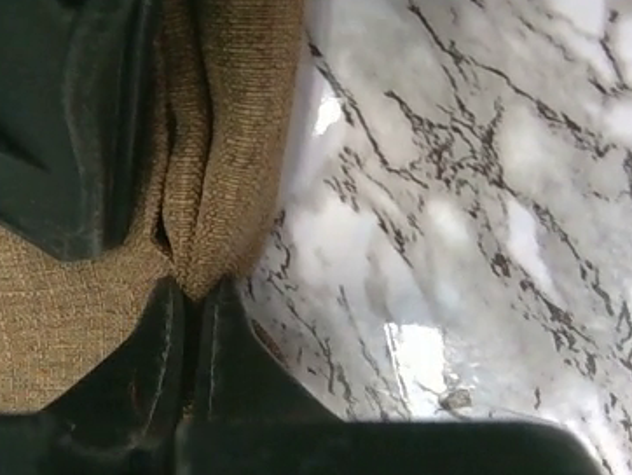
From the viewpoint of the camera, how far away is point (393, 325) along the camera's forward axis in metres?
0.15

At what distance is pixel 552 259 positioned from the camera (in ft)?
0.43

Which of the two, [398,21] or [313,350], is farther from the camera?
[313,350]

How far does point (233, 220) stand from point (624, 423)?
8.5 cm

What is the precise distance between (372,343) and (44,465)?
0.12 m

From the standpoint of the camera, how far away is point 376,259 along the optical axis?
0.465ft

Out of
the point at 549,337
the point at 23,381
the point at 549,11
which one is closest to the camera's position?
the point at 549,11

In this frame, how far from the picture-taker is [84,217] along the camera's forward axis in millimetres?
124

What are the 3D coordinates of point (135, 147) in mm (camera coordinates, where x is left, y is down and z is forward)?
(35, -18, 130)

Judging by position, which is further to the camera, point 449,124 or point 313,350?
point 313,350

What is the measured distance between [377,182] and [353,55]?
0.082ft

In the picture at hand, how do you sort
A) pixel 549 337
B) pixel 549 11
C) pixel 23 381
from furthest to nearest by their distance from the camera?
pixel 23 381, pixel 549 337, pixel 549 11

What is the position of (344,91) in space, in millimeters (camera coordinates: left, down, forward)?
(-5, -27, 129)

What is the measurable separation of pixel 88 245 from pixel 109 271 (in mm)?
15

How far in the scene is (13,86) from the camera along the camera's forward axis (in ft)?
0.29

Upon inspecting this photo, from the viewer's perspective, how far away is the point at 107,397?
0.08 m

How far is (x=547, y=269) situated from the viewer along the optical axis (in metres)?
0.13

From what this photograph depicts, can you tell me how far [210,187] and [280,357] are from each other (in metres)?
0.05

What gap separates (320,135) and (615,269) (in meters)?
0.06

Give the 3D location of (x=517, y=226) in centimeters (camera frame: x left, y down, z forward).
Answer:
(-3.7, -0.2, 13.1)

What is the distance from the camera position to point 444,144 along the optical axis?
0.421ft

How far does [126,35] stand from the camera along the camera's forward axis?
9.3cm

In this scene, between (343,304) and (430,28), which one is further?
(343,304)
